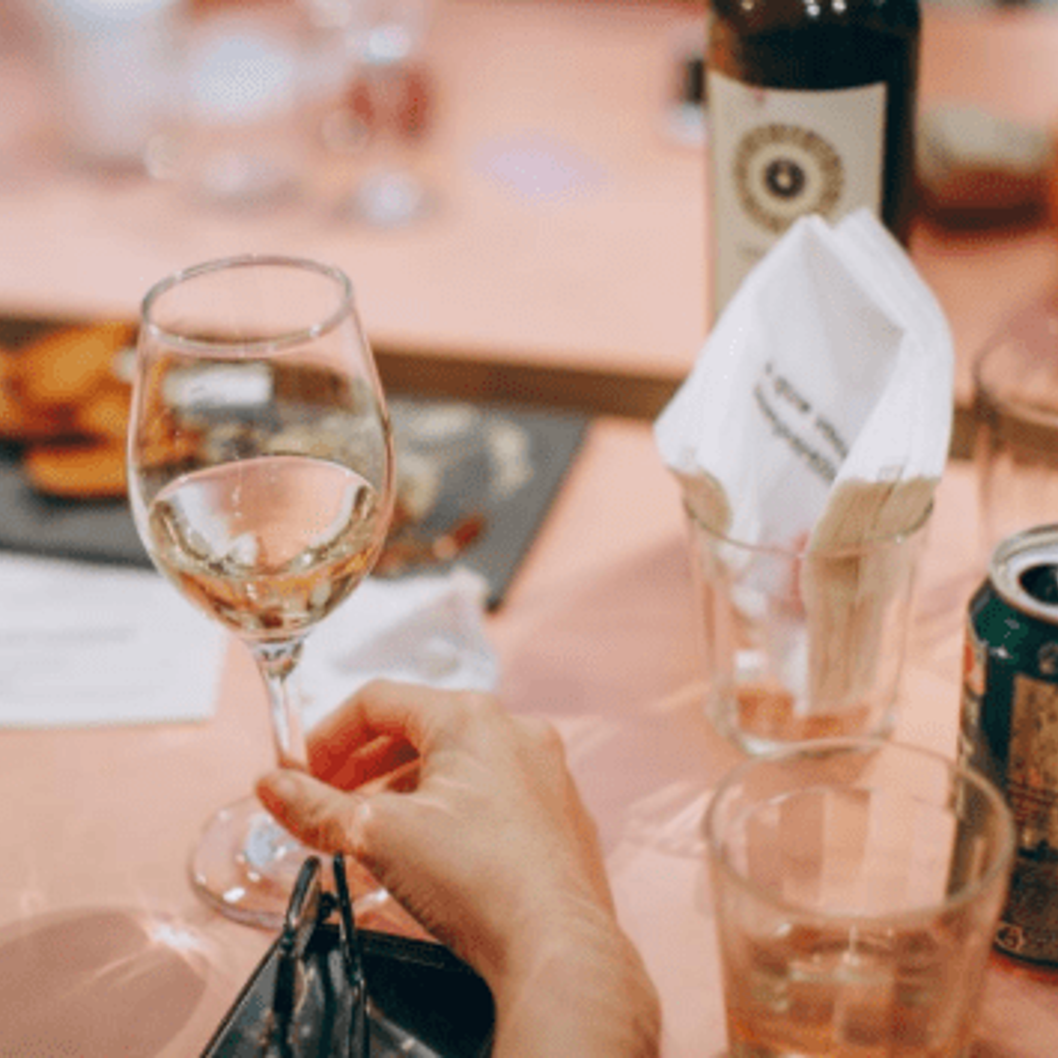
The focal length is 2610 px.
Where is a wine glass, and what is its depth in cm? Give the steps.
Pixel: (260, 496)
Opposite edges: (260, 257), (260, 925)
Size in pixels = 925 - 257 = 668 px
True size ~ 19.9 cm
Depth = focal length * true size / size in pixels = 2610 * 19.9 / 668 = 77.8 cm
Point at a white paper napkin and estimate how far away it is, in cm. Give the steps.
Pixel: (818, 427)
Opposite edges: (812, 695), (824, 225)
Size in pixels = sqrt((824 - 812)**2 + (695 - 225)**2) = 470 px
True size ~ 14.7 cm
Depth = focal length * true size / size in pixels = 2610 * 14.7 / 470 = 81.6 cm
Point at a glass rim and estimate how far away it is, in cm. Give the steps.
Pixel: (853, 749)
Opposite edges: (704, 818), (1014, 835)
Size in pixels = sqrt((1014 - 704)**2 + (835 - 818)**2) = 310 px
True size ~ 8.1 cm
Depth = focal length * true size / size in pixels = 2610 * 8.1 / 310 = 68.2 cm
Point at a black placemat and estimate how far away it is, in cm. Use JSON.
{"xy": [37, 523], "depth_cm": 101.1}
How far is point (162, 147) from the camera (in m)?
1.356
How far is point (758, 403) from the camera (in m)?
0.827
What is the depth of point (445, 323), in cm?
114.5
